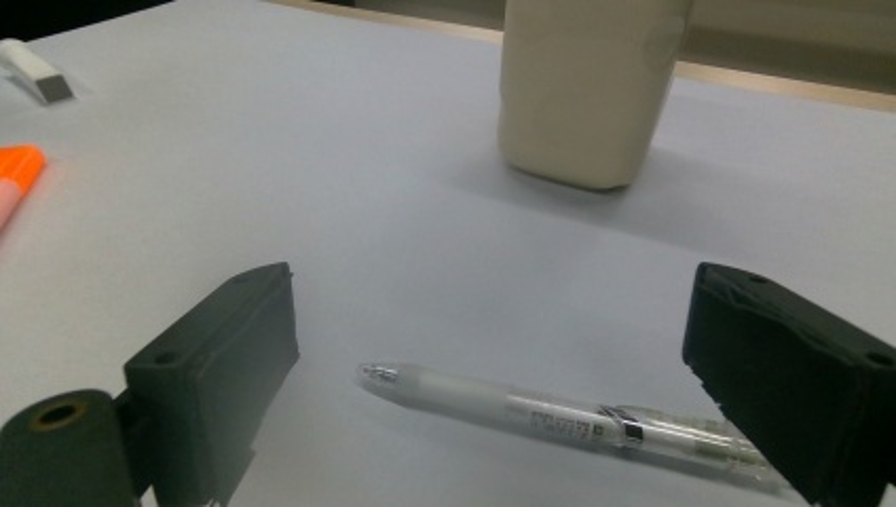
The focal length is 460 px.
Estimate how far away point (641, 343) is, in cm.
17.9
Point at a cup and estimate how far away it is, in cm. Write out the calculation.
Position in the image: (588, 53)
Opposite edges: (500, 90), (665, 95)
Size in pixels = √((665 - 500)² + (95 - 90)²) = 165 px
True size ≈ 7.8 cm
Depth = focal length × true size / size in pixels = 460 × 7.8 / 165 = 21.7 cm
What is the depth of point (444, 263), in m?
0.213
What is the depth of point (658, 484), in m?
0.140
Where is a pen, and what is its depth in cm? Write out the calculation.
Position in the image: (698, 440)
Opposite edges: (568, 443), (576, 402)
Size in pixels = √((576 - 568)² + (443 - 402)²) = 42 px
True size ≈ 1.4 cm
Depth = focal length × true size / size in pixels = 460 × 1.4 / 42 = 15.3 cm
